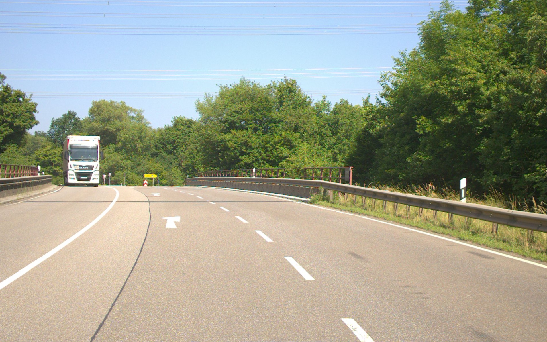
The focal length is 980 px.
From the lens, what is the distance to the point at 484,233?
790 inches

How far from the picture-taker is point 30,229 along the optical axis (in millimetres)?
20496

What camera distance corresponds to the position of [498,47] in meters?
35.5

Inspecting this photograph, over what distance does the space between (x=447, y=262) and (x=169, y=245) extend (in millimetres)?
5049

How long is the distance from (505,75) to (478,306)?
24.4 meters

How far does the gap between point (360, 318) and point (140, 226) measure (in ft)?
42.7

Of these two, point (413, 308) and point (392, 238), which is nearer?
point (413, 308)

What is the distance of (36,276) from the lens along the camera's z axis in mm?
12433

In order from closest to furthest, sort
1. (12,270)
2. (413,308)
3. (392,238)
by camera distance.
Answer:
(413,308), (12,270), (392,238)

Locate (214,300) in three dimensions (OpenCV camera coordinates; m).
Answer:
(-0.61, 1.42, 10.47)

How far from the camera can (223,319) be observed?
9264 mm

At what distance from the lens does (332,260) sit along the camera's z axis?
14.8m

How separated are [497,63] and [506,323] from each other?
84.6ft

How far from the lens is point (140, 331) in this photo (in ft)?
28.5

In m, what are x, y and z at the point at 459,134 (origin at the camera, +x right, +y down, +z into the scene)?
(6.79, -1.18, 35.35)

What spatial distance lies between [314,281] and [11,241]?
7426 millimetres

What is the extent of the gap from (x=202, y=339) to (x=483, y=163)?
93.0ft

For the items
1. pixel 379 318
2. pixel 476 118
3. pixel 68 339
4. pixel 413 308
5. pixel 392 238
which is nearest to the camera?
pixel 68 339

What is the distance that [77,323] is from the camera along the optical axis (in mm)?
9027

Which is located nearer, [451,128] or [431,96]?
[451,128]

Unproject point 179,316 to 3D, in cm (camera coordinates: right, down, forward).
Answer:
(-90, 144, 949)

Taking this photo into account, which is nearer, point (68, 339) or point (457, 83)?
point (68, 339)

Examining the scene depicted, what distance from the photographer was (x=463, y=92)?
34.3 m
